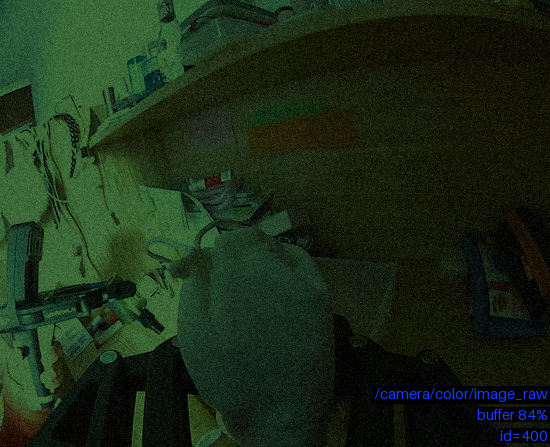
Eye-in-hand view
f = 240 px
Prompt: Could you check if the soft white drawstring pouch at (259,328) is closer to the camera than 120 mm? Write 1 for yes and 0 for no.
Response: 1

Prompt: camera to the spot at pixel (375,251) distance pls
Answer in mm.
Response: about 437 mm

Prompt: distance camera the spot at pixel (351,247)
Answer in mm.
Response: about 458 mm

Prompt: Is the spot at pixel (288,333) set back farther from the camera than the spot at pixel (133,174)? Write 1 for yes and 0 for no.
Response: 0

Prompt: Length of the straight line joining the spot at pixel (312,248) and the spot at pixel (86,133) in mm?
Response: about 533 mm

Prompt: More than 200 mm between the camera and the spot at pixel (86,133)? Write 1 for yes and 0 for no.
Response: 1

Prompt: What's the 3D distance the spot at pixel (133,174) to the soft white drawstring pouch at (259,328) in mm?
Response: about 565 mm

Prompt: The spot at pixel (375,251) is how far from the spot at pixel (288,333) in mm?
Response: about 415 mm

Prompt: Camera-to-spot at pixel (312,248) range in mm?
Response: about 498 mm

